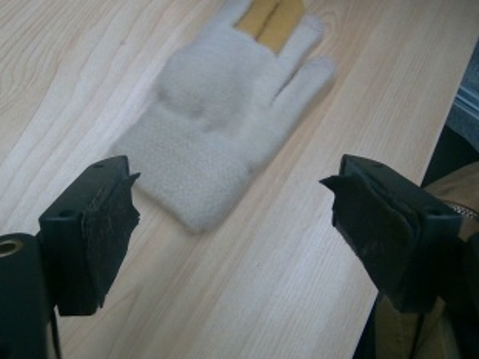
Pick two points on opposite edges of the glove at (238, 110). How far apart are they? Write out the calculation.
Real span ≈ 9.1 cm
Opposite edges: (172, 57), (281, 145)
Span in pixels = √((281 - 172)² + (145 - 57)²) = 140 px
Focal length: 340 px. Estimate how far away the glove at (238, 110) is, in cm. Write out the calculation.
Distance = focal length × real span / span in pixels = 340 × 9.1 / 140 = 22.1 cm
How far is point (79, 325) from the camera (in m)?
0.180
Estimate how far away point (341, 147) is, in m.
0.236
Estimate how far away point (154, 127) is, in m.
0.202
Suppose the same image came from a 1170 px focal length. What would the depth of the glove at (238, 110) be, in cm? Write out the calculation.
Distance = focal length × real span / span in pixels = 1170 × 9.1 / 140 = 76.0 cm
